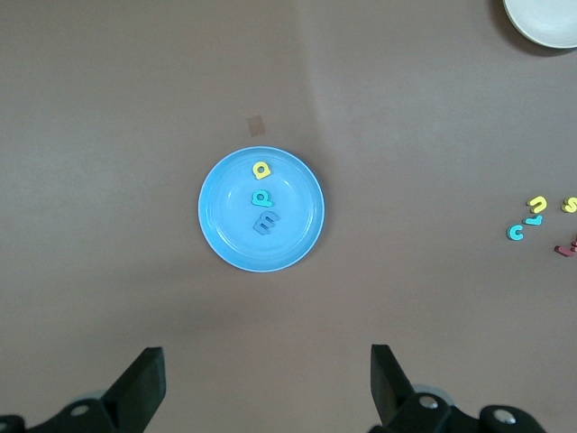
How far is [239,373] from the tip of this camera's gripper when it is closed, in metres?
0.487

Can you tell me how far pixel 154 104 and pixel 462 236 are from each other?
1.782 feet

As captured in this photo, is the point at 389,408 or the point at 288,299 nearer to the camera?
the point at 389,408

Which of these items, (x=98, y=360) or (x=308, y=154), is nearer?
(x=308, y=154)

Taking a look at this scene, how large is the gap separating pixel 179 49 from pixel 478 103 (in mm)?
478

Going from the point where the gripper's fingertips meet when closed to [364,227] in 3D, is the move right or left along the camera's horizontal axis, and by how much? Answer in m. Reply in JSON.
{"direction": "right", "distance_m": 0.130}

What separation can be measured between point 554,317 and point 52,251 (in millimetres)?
851

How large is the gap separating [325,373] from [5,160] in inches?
24.98

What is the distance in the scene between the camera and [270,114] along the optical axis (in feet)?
1.813

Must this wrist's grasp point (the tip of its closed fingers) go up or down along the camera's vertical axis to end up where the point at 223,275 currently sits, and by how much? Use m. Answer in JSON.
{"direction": "down", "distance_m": 0.030}

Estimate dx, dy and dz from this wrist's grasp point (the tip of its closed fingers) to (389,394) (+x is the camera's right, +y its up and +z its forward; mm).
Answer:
(44, 3, -46)

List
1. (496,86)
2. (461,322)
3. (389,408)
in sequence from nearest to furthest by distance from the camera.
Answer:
(389,408) → (496,86) → (461,322)

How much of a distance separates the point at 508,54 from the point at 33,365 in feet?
3.083

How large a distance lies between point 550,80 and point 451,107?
160 millimetres

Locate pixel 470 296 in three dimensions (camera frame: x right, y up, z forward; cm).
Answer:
(30.1, -12.8, 58.4)

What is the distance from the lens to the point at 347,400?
1.987ft

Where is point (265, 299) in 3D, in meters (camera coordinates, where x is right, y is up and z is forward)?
(-0.043, -0.133, 0.586)

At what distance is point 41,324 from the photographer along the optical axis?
1.941 feet

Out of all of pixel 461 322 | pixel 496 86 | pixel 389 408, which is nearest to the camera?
pixel 389 408

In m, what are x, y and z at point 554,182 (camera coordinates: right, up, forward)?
(0.428, 0.061, 0.563)

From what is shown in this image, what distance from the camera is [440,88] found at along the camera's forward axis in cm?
54.8

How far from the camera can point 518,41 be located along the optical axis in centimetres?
54.0

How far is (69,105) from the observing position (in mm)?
552

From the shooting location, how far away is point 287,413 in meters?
0.609

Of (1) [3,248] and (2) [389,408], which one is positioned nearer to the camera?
(2) [389,408]

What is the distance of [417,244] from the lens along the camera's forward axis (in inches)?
22.65

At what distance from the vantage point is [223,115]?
55.3cm
